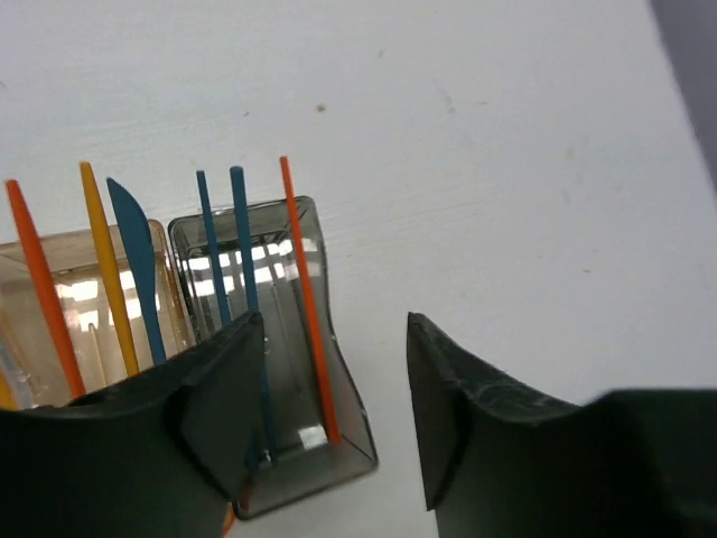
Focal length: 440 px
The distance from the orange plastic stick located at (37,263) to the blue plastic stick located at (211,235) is 82 millimetres.
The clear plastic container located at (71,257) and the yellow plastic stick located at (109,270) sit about 20 millimetres from each other.
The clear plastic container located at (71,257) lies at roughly 220 millimetres from the camera.
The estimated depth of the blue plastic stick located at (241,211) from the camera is 237 millimetres.
